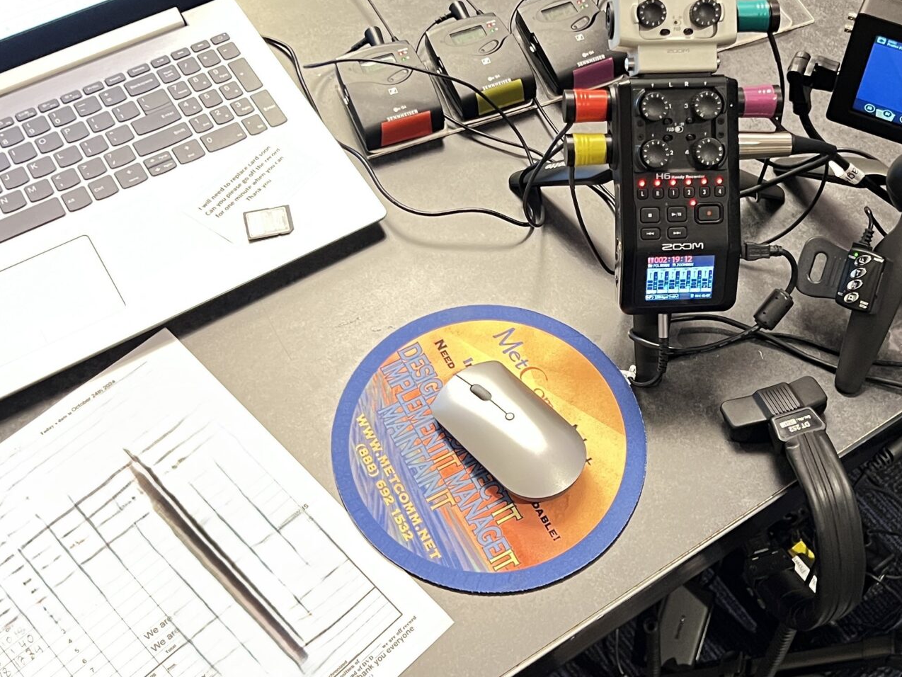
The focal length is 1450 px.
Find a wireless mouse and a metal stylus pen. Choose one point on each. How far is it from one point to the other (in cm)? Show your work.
Wireless mouse: pixel (510, 430), depth ~ 80.4 cm
Metal stylus pen: pixel (214, 558), depth ~ 78.1 cm
Gap in the image plane ~ 17.2 cm
Depth gap = 80.4 - 78.1 = 2.3 cm
Total distance = sqrt(gap in the image plane**2 + depth gap**2) = sqrt(17.2**2 + 2.3**2) = 17.4 cm
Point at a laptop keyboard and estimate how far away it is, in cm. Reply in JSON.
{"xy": [19, 175], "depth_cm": 90.4}
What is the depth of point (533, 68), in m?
1.012
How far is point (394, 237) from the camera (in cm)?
92.8
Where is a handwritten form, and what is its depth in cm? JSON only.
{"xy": [133, 566], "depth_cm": 78.2}
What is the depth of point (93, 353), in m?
0.848
